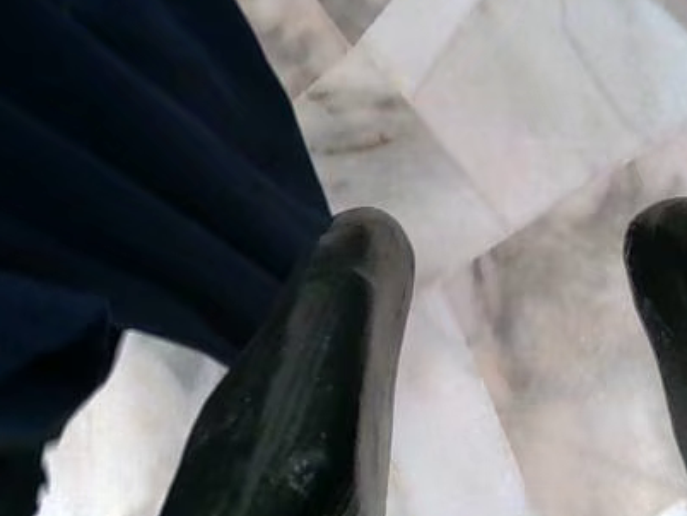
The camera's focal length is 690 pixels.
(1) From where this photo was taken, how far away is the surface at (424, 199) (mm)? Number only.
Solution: 769
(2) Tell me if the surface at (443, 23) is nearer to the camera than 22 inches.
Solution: nope
